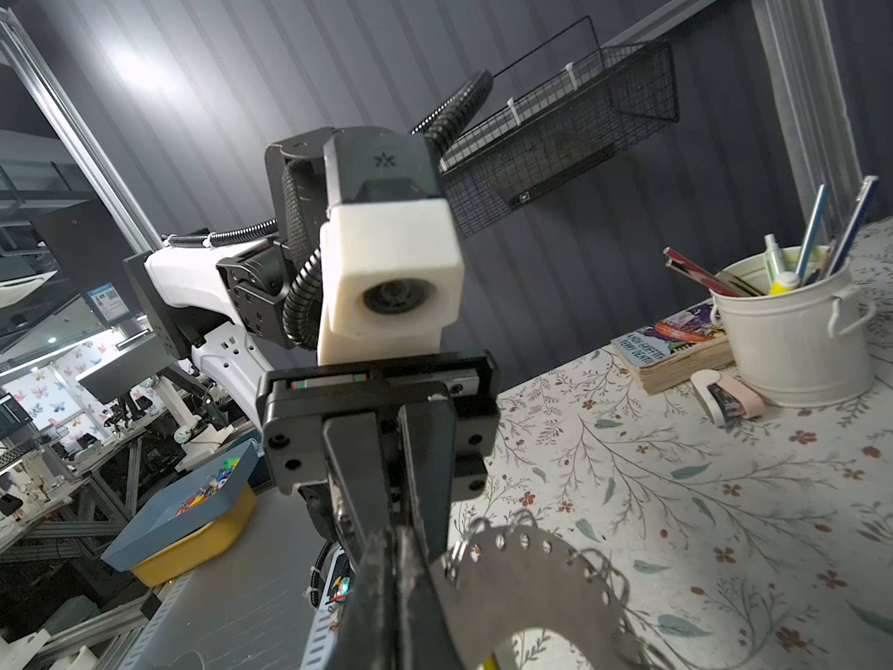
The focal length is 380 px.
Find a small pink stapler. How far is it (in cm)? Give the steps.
Location: (726, 398)
Endpoints: (704, 408), (742, 384)
Apparent size = sqrt((742 - 704)^2 + (408 - 384)^2) = 45 px
Physical size: about 4.8 cm
Depth = focal length * physical size / apparent size = 380 * 4.8 / 45 = 40.5 cm
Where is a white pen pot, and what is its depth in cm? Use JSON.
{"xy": [797, 342], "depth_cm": 33.5}
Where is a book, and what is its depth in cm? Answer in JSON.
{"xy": [677, 346], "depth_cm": 47.5}
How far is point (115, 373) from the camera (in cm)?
86.5
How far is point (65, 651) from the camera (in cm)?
67.1
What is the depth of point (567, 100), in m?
0.564
